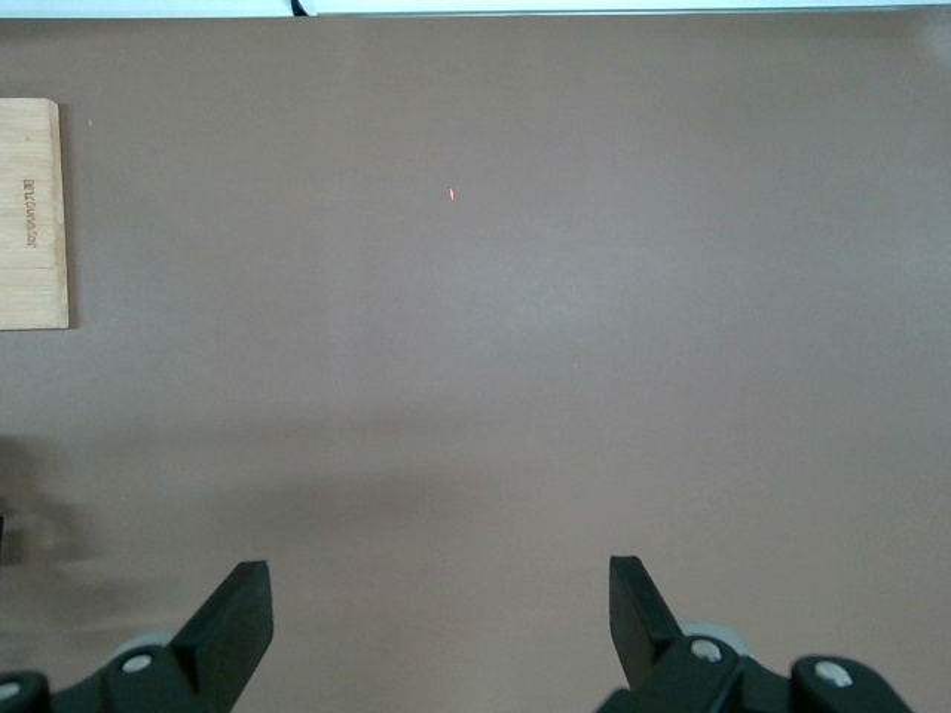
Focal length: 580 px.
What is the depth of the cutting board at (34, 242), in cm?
59.8
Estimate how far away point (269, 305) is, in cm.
62.2
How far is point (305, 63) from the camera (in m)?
0.615
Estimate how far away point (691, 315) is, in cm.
63.7
